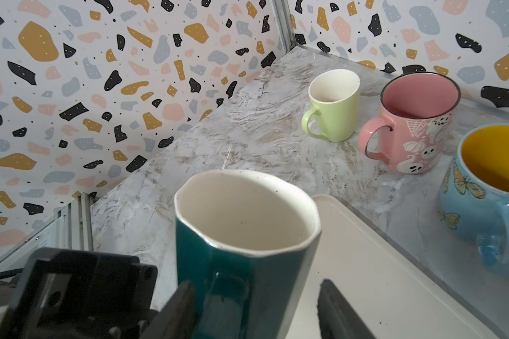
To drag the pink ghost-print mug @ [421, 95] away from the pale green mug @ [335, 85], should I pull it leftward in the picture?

no

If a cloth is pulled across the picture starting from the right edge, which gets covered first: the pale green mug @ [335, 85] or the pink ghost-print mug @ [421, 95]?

the pink ghost-print mug

